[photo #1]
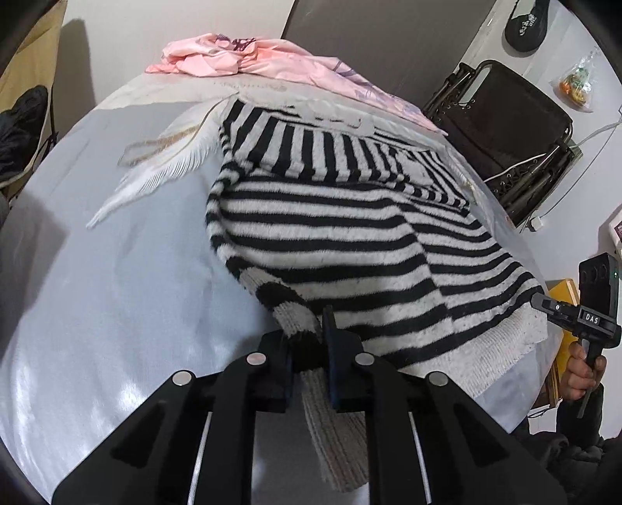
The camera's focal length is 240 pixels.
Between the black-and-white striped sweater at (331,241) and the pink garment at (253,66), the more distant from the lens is the pink garment.
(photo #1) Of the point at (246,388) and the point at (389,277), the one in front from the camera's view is the point at (246,388).
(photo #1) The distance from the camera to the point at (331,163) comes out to 27.1 centimetres.
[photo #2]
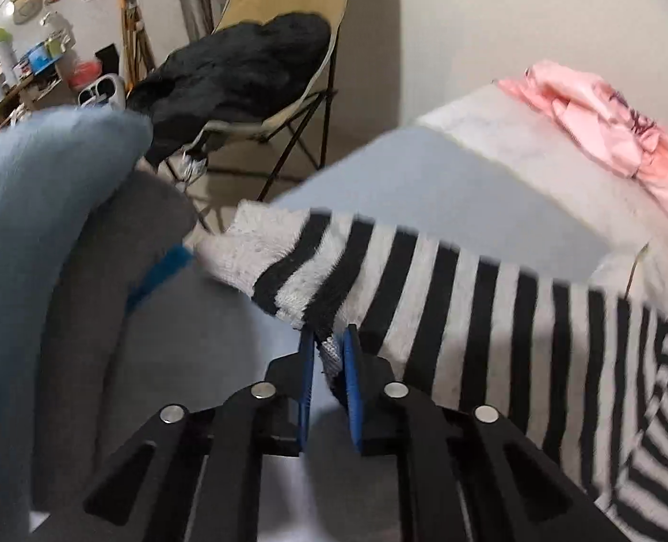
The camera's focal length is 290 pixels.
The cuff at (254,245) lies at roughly 17.0 centimetres from the camera.
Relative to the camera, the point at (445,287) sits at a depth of 16.2 centimetres.
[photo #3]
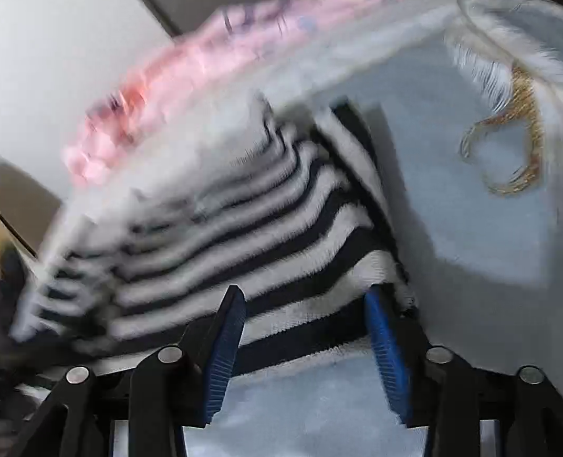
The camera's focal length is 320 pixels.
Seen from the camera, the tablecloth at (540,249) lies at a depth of 12.0 centimetres.
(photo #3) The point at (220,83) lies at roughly 51.0 centimetres from the camera.
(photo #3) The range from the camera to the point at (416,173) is 19.0 centimetres.
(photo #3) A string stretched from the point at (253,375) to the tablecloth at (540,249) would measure 15.3 centimetres.
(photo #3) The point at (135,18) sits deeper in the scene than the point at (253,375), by 48.8 centimetres.
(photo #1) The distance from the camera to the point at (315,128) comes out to 35.6 centimetres.
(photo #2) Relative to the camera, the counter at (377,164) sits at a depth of 23.5 centimetres.
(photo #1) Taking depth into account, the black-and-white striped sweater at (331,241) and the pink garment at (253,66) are 60.4 centimetres apart.
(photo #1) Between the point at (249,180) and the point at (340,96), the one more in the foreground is the point at (249,180).
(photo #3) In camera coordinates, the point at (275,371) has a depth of 14.1 centimetres.
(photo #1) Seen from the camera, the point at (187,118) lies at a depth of 29.5 centimetres.
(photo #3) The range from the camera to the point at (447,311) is 13.5 centimetres.
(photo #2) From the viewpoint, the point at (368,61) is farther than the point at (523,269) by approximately 61.0 centimetres.
